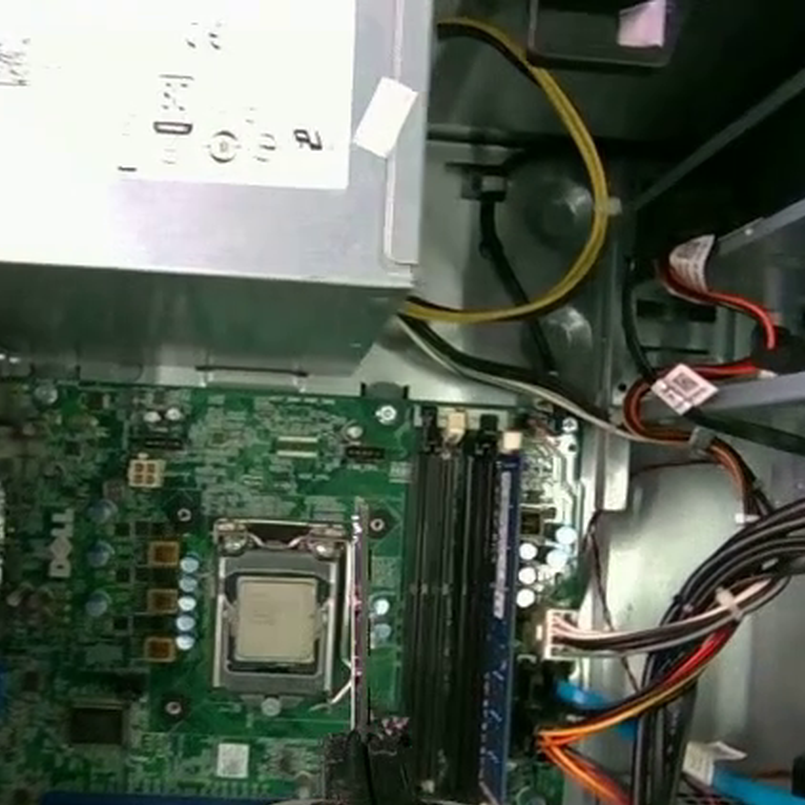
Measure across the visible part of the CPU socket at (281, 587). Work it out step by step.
Physical size ≈ 6.6 cm
Edge pixels: (281, 523), (281, 695)
Size in the image = 695 - 523 = 172 px
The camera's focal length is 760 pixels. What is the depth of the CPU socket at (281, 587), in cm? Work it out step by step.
Distance = focal length × physical size / size in the image = 760 × 6.6 / 172 = 29.2 cm
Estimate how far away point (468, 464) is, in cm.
29.1
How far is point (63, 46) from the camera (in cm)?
15.1
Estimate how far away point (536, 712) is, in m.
0.28
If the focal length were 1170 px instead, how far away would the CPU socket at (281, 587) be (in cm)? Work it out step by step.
Distance = focal length × physical size / size in the image = 1170 × 6.6 / 172 = 44.9 cm
